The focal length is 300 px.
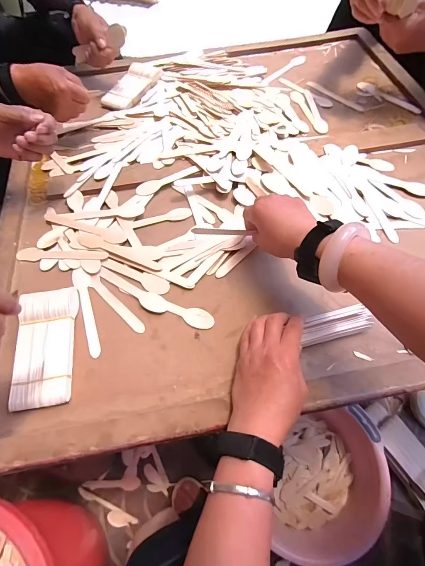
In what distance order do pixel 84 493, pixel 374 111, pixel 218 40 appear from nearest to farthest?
pixel 374 111
pixel 84 493
pixel 218 40

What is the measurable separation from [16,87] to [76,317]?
0.461 m

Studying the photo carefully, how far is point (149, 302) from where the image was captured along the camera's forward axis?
0.443 metres

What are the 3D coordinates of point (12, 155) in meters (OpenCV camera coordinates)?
(-0.318, -0.203, 0.473)

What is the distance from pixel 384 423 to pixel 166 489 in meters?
0.549

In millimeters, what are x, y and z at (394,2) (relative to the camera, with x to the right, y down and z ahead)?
(316, -489, 518)

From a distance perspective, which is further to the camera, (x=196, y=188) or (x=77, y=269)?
(x=196, y=188)

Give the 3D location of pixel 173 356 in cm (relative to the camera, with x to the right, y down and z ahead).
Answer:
(-5.3, 10.0, 40.6)

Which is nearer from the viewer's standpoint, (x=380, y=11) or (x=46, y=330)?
(x=46, y=330)

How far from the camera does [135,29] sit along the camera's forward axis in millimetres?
1998

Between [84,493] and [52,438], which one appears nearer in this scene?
[52,438]

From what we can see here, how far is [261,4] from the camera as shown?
1925mm

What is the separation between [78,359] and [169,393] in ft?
0.438

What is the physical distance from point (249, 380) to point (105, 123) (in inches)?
24.67

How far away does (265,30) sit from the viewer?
5.883 ft

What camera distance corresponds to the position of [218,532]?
0.244m

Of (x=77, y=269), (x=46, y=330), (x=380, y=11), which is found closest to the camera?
(x=46, y=330)

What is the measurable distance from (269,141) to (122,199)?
0.307m

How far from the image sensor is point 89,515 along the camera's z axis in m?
0.717

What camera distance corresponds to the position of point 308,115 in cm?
65.0

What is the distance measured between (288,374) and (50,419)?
293mm

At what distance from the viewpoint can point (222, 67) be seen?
718mm

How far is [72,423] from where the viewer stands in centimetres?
36.2
